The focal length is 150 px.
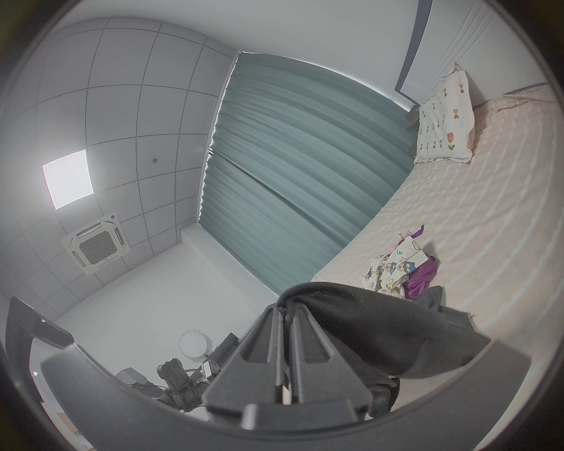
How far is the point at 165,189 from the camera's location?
6.766 feet

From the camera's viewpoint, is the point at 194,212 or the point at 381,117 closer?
the point at 381,117

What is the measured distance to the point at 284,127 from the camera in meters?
1.597

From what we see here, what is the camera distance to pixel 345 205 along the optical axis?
63.92 inches

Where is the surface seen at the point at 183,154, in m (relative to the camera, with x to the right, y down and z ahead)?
(-1.498, -1.086, 1.954)

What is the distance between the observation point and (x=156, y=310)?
2.007 m

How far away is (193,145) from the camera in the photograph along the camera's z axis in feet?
6.599

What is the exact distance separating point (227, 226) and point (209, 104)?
6.783 ft

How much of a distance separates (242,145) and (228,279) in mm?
2292

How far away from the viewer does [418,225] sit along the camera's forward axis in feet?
1.701

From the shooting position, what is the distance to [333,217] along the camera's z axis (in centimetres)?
174.1

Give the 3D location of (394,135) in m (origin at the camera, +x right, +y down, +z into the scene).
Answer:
(1.105, -0.880, 1.132)

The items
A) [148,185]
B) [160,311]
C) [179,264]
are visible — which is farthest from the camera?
[179,264]

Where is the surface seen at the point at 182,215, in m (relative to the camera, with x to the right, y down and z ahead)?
(-1.996, -0.212, 2.748)

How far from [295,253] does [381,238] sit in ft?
4.909

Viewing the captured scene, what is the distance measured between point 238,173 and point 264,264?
5.219 feet

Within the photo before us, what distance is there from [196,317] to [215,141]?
3022 millimetres

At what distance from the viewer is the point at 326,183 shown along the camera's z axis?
1639 mm

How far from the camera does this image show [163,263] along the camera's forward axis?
8.651 ft

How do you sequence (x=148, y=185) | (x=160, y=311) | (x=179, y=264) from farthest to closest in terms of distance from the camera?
1. (x=179, y=264)
2. (x=160, y=311)
3. (x=148, y=185)

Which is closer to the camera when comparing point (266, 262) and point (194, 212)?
point (266, 262)

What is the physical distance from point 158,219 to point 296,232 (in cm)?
241.3
